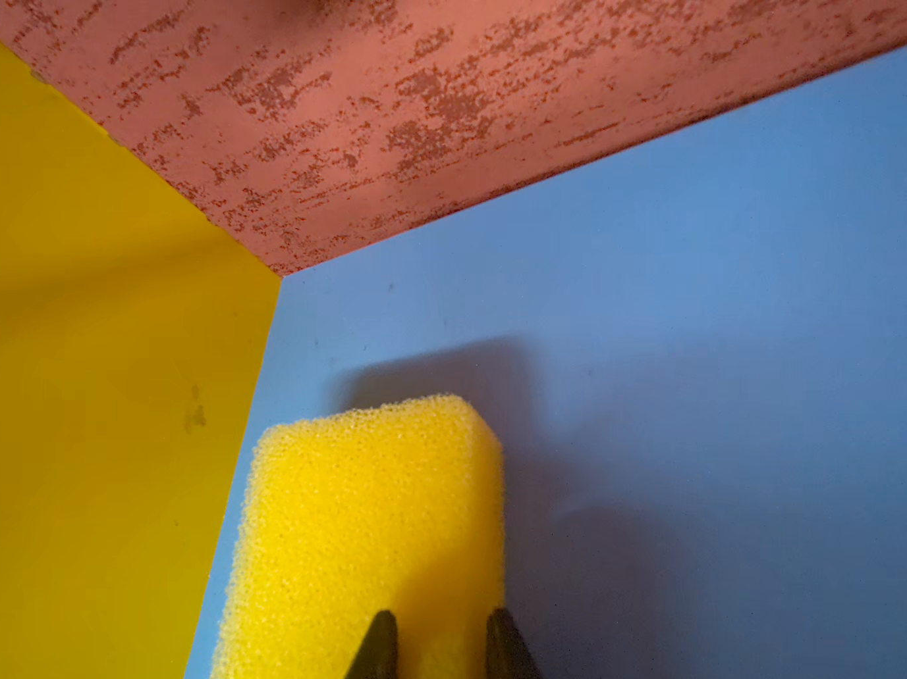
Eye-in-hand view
Input: If the blue board at column 753, row 330 stays put, which way does the pale yellow sponge at column 371, row 516 go to reach it, right or left?
Output: Right
Input: For the blue board at column 753, row 330 to reach the pale yellow sponge at column 371, row 516, which vertical direction in the image does it need to move?
Output: Down
